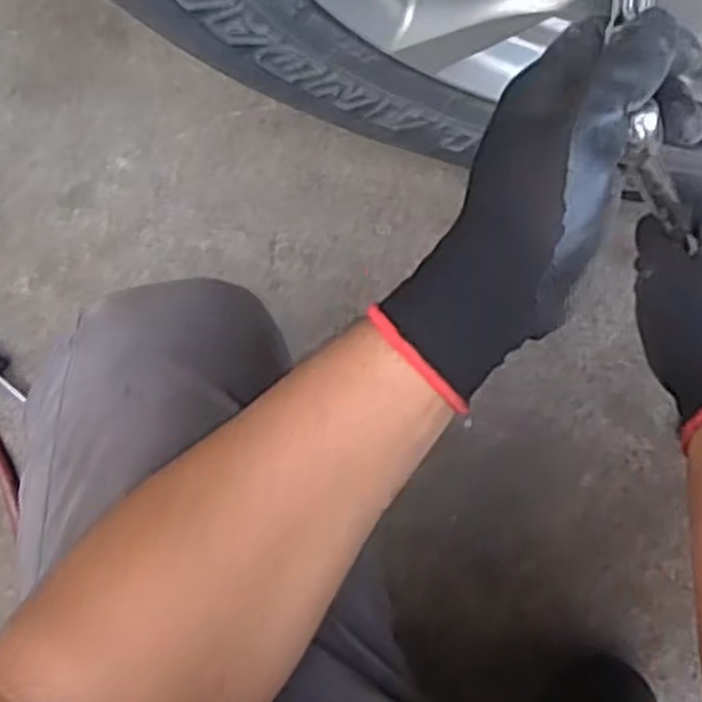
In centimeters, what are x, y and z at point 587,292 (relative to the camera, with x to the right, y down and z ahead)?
(20.7, -5.3, 73.8)

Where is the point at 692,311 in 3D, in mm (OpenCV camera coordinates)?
(210, -25, 519)

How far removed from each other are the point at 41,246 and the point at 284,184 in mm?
217

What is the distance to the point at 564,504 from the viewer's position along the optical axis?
29.11 inches

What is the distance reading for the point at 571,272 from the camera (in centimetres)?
31.6

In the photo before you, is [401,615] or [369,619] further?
[401,615]

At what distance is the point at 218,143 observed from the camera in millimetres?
718

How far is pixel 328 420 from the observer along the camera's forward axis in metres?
0.324

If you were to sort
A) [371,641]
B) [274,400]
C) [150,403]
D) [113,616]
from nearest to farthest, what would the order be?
1. [113,616]
2. [274,400]
3. [150,403]
4. [371,641]

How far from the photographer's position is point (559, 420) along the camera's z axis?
0.742 meters

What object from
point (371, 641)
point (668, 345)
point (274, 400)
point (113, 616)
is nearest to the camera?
point (113, 616)

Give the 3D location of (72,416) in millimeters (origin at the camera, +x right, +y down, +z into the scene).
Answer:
(-136, 32, 409)

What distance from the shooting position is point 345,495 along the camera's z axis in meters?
0.331

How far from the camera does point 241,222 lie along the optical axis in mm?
719

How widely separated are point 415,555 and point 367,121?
373 mm

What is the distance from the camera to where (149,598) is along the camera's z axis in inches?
12.19

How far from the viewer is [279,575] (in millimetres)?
325

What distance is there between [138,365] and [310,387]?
12.1 cm

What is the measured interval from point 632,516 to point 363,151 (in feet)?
1.276

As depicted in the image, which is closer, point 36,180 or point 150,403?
point 150,403

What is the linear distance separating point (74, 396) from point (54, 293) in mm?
332

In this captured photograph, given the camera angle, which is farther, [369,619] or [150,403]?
[369,619]

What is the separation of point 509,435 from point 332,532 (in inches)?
17.07
